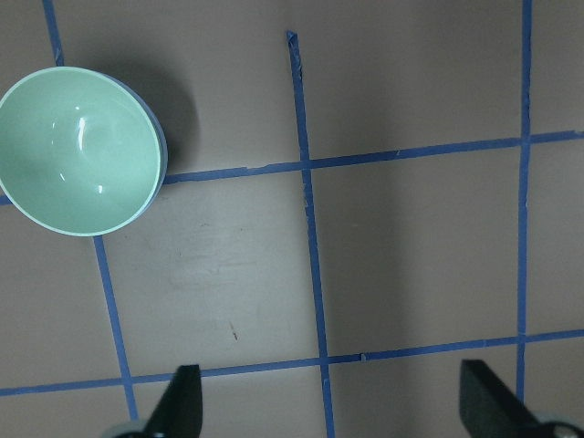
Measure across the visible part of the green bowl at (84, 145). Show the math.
Actual span ≈ 14.9 cm
Edge pixels: (83, 69), (83, 235)
Apparent span = 235 - 69 = 166 px
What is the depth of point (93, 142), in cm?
44.1
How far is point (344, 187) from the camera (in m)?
0.469
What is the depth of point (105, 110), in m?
0.430
